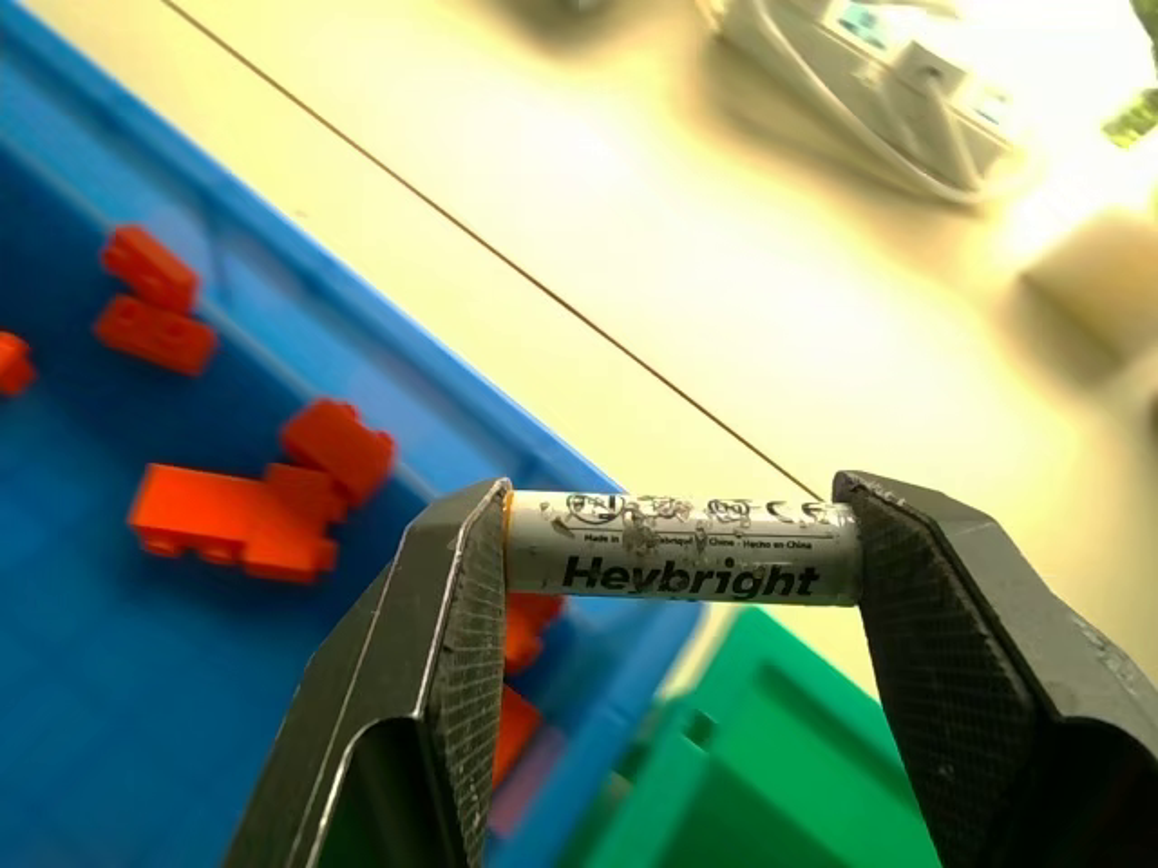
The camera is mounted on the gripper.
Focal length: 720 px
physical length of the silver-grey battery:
46 mm
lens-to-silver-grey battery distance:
94 mm
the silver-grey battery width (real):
13 mm
